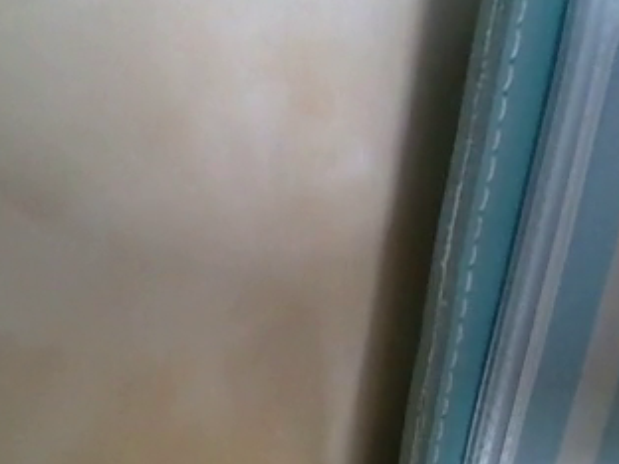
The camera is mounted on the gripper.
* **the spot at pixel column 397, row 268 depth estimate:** 86mm
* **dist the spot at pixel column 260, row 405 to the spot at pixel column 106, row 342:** 21mm
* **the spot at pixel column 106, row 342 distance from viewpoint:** 62mm
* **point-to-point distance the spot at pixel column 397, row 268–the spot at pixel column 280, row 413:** 20mm
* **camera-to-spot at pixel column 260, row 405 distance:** 77mm
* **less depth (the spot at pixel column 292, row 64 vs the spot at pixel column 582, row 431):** the spot at pixel column 292, row 64
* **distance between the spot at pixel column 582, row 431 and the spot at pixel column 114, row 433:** 59mm
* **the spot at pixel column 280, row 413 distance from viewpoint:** 80mm
